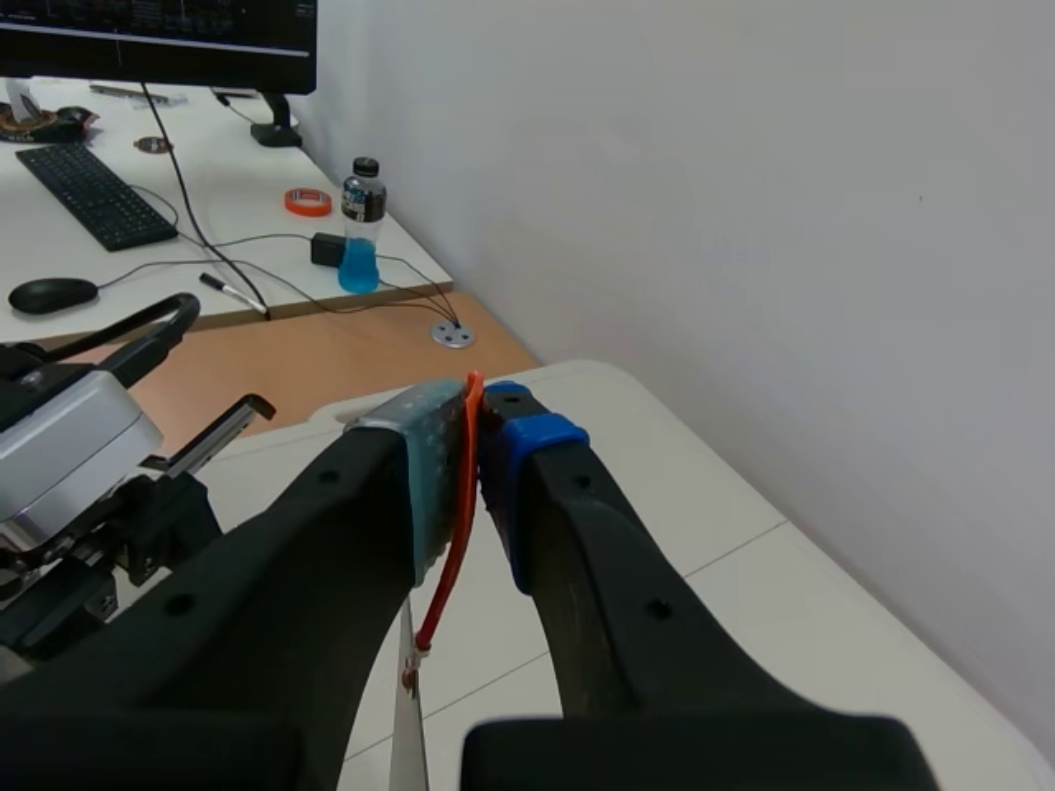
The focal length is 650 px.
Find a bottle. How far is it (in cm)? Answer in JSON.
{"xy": [365, 196], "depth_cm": 99.6}
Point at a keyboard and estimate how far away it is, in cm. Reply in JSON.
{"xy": [93, 193], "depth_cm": 112.6}
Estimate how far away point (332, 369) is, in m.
0.95
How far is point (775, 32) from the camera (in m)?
0.62
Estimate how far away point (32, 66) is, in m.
1.08
